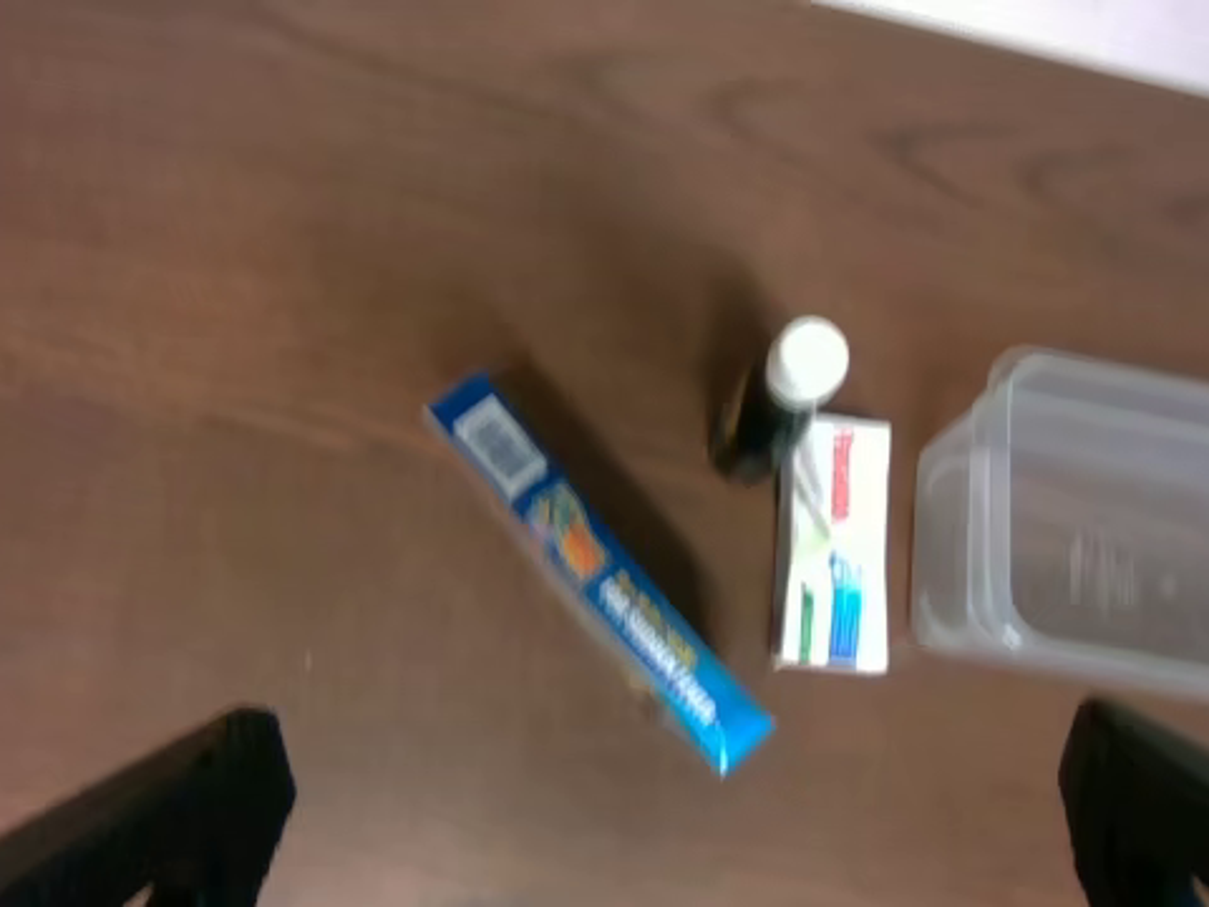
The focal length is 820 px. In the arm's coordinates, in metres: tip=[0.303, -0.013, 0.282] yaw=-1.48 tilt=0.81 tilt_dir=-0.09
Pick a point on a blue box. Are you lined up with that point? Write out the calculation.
Blue box: pixel (625, 608)
Spot straight below the gripper: (532, 740)
Offset right in the picture: about 0.025 m
Offset up in the picture: about 0.045 m
Picture right, in the arm's axes = (cos(yaw), sin(yaw)) = (cos(-1.48), sin(-1.48)) = (0.091, -0.996)
Picture up, in the arm's axes = (-sin(yaw), cos(yaw)) = (0.996, 0.091)
Move = offset right * picture right + offset up * picture up = 0.025 * (0.091, -0.996) + 0.045 * (0.996, 0.091) = (0.047, -0.021) m
New position = tip + move = (0.303, -0.013) + (0.047, -0.021) = (0.350, -0.034) m
Length of the move = sqrt(0.047^2 + (-0.021)^2) = 0.051 m
Lined up (within 0.02 m)? 0.051 >= 0.02, so no
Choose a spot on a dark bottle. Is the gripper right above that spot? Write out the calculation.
Dark bottle: pixel (787, 386)
Spot straight below the gripper: (532, 740)
Offset right in the picture: about 0.086 m
Offset up in the picture: about 0.133 m
Picture right, in the arm's axes = (cos(yaw), sin(yaw)) = (cos(-1.48), sin(-1.48)) = (0.091, -0.996)
Picture up, in the arm's axes = (-sin(yaw), cos(yaw)) = (0.996, 0.091)
Move = offset right * picture right + offset up * picture up = 0.086 * (0.091, -0.996) + 0.133 * (0.996, 0.091) = (0.140, -0.074) m
New position = tip + move = (0.303, -0.013) + (0.140, -0.074) = (0.443, -0.087) m
Length of the move = sqrt(0.140^2 + (-0.074)^2) = 0.158 m
Lined up (within 0.02 m)? 0.158 >= 0.02, so no
